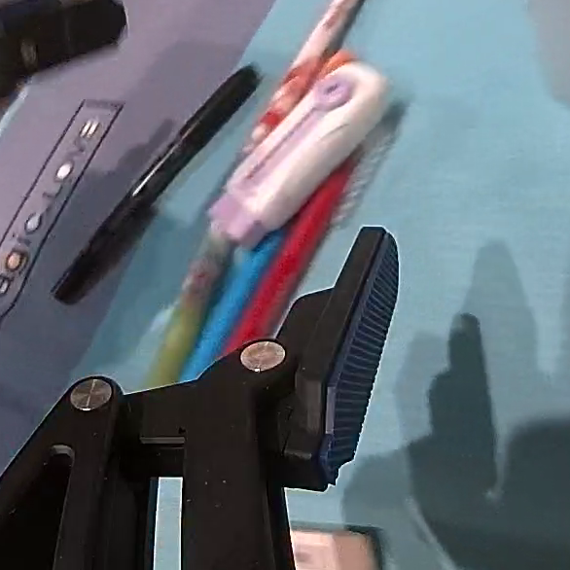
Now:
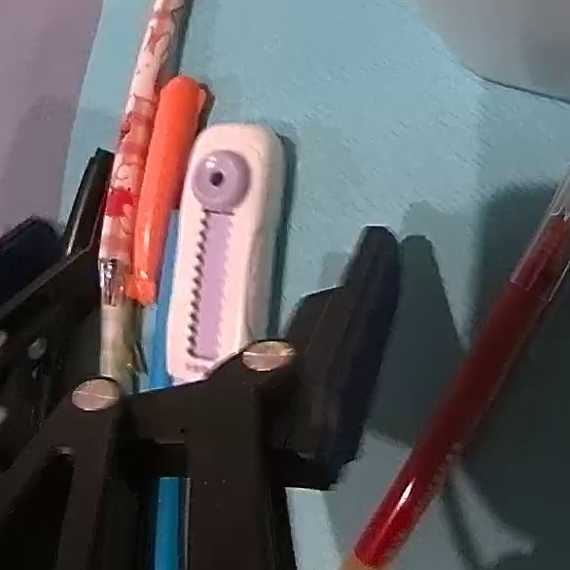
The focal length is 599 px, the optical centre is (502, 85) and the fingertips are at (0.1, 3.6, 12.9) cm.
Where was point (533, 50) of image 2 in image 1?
out of view
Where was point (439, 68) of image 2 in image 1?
[533, 91]
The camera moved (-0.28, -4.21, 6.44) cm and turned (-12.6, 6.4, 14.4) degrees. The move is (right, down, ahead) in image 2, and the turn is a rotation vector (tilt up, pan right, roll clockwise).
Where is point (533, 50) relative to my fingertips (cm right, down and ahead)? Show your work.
In image 1: out of view, so can't triangulate
Estimated depth ≈ 12.5 cm
Right of the camera = (x − centre x) × depth / focal length = (533 − 502) × 12.5 / 599 = 0.6 cm
Down from the camera = (y − centre y) × depth / focal length = (50 − 85) × 12.5 / 599 = -0.7 cm
From the fingertips = (right, down, depth) − fingertips = (0.6, -0.7, 12.5) − (0.1, 3.6, 12.9) = (0.5, -4.3, -0.4) cm
Is that point where the fingertips would close? no
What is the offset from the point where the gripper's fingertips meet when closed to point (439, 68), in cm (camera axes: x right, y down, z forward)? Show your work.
In image 1: (533, 91)
Lens distortion: small
Corrected for the turn = (533, 91) rotated by (12.6, -6.4, -14.4) degrees = (450, -41)
Disparity in y = -41 − 68 = -109 px
Pixels from centre = -41 − 85 = -126 px
Depth = (focal length × move down − pixels from centre × move ahead) / disparity = (599 × (-4.21) − (-126) × 6.44) / (-109) = (-2521.79 − (-811.44)) / (-109) = -1710.35 / (-109) = 15.7 cm
Right of the camera = (x − centre x) × depth / focal length = (439 − 502) × 15.7 / 599 = -1.7 cm
Down from the camera = (y − centre y) × depth / focal length = (68 − 85) × 15.7 / 599 = -0.4 cm
From the fingertips = (right, down, depth) − fingertips = (-1.7, -0.4, 15.7) − (0.1, 3.6, 12.9) = (-1.8, -4.0, 2.8) cm
Is that point where the fingertips would close? no
